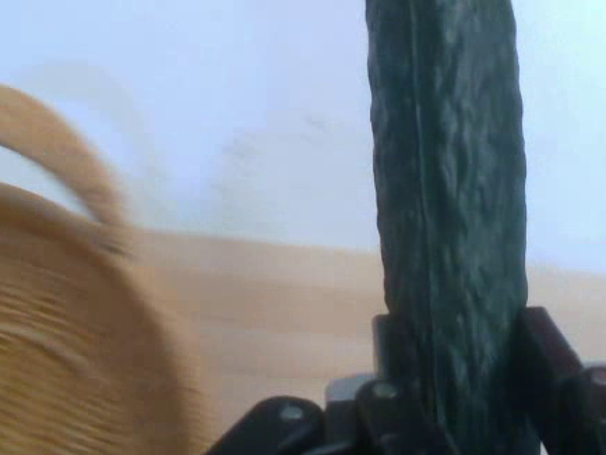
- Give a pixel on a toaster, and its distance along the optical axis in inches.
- I don't see a toaster.
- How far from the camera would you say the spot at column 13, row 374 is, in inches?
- I'd say 15.5 inches.
